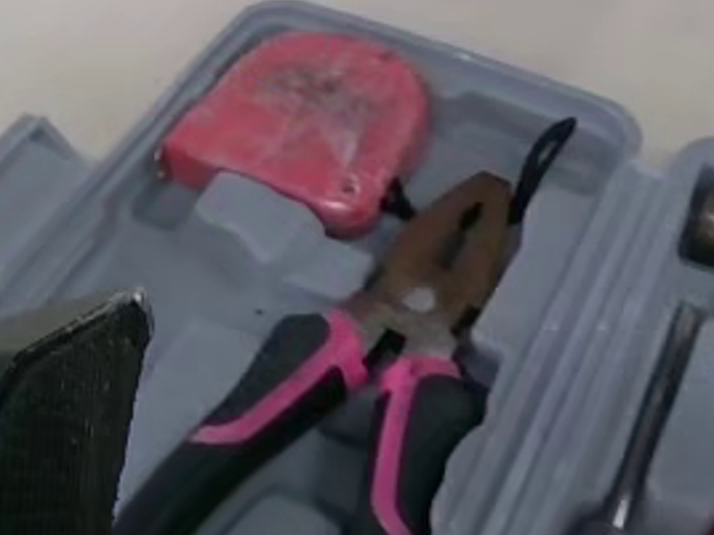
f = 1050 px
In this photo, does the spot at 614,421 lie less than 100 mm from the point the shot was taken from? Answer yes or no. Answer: no
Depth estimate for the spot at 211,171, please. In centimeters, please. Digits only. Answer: 26.7
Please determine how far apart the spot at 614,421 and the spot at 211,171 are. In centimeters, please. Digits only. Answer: 11.7
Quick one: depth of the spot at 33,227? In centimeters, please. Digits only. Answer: 25.5
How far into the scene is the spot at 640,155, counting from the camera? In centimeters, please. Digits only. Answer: 28.2
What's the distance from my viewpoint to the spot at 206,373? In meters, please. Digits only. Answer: 0.234
